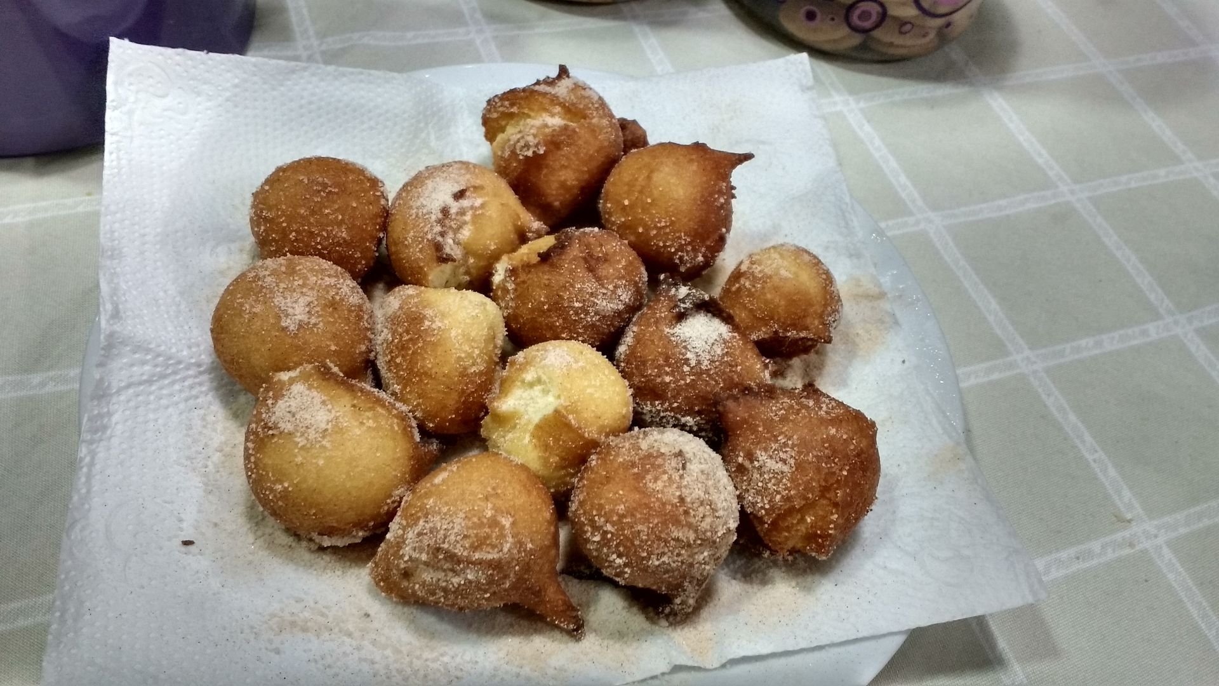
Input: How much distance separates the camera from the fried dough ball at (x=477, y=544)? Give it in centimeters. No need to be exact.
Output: 27 cm
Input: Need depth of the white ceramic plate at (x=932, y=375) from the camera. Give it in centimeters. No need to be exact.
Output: 34 cm
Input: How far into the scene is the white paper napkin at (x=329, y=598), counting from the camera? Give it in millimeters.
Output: 281 mm
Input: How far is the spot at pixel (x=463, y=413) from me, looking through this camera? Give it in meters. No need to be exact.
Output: 0.30 m
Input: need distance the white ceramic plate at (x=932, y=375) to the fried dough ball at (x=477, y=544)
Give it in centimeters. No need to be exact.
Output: 16 cm
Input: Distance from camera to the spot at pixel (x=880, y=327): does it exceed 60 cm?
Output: nope
